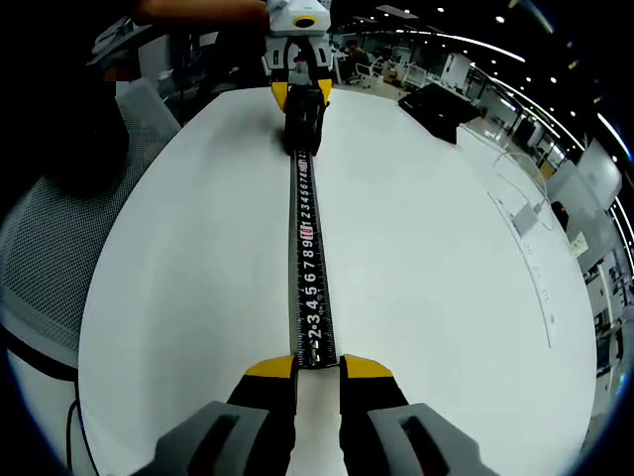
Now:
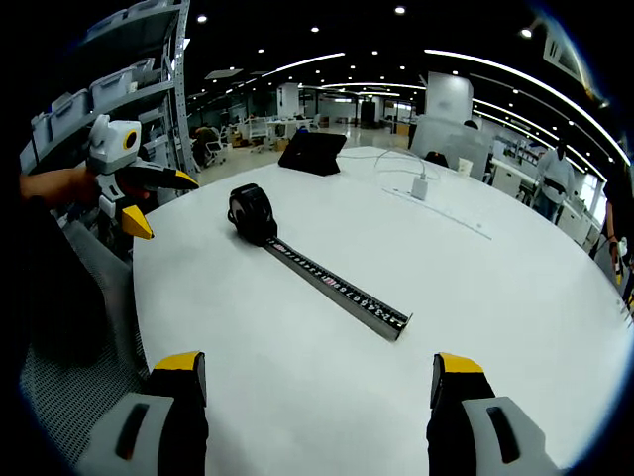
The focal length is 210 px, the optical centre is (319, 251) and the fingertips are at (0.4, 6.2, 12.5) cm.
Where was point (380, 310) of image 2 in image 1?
[314, 305]
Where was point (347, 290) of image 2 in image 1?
[312, 258]
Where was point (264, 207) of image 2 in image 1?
[307, 112]
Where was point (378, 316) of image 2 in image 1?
[305, 309]
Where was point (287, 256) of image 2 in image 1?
[299, 177]
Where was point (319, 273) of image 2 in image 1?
[307, 215]
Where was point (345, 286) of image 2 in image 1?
[316, 251]
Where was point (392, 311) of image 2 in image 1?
[324, 319]
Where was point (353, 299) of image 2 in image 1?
[303, 273]
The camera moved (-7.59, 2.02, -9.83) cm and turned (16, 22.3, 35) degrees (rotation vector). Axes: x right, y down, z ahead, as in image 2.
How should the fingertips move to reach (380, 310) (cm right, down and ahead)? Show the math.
In image 1: (314, 305)
Lens distortion: small
Without the rotation = (314, 305) rotated by (-16, -22.3, -35) degrees = (286, 395)
Parallax in x = 286 − 380 = -94 px
Pixels from centre = 286 − 319 = -33 px
Depth = (focal length × move right − pixels from centre × move ahead) ÷ parallax = (210 × (-7.59) − (-33) × (-9.83)) ÷ (-94) = (-1593.9 − 324.39) ÷ (-94) = -1918.29 ÷ (-94) = 20.4 cm
Right of the camera ≈ 6.3 cm
Down from the camera ≈ 6.0 cm
Offset = (right, down, depth) − fingertips = (6.3, 6.0, 20.4) − (0.4, 6.2, 12.5) = (5.9, -0.2, 7.9) cm
Between the fingers? no
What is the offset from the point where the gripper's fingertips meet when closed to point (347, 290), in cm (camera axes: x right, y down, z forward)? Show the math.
In image 1: (312, 258)
Lens distortion: small
Without the rotation = (312, 258) rotated by (-16, -22.3, -35) degrees = (253, 349)
Parallax in x = 253 − 347 = -94 px
Pixels from centre = 253 − 319 = -66 px
Depth = (focal length × move right − pixels from centre × move ahead) ÷ parallax = (210 × (-7.59) − (-66) × (-9.83)) ÷ (-94) = (-1593.9 − 648.78) ÷ (-94) = -2242.68 ÷ (-94) = 23.9 cm
Right of the camera = (x − centre x) × depth ÷ focal length = (347 − 319) × 23.9 ÷ 210 = 3.2 cm
Down from the camera = (y − centre y) × depth ÷ focal length = (290 − 251) × 23.9 ÷ 210 = 4.4 cm
Offset = (right, down, depth) − fingertips = (3.2, 4.4, 23.9) − (0.4, 6.2, 12.5) = (2.8, -1.8, 11.4) cm
Between the fingers? no
